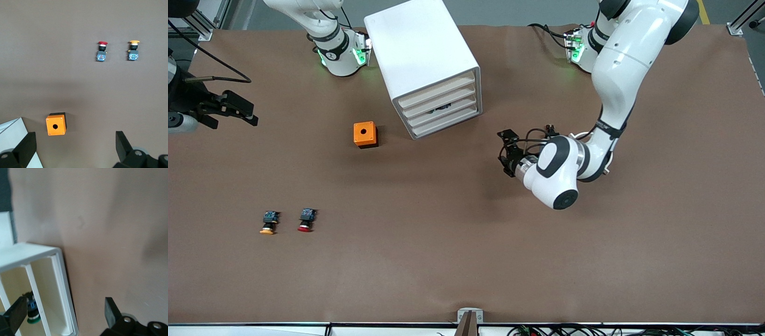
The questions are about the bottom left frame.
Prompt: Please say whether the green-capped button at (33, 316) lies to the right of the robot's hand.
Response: no

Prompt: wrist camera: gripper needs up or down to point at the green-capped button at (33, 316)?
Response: down

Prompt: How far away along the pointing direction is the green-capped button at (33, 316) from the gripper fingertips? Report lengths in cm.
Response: 17.7

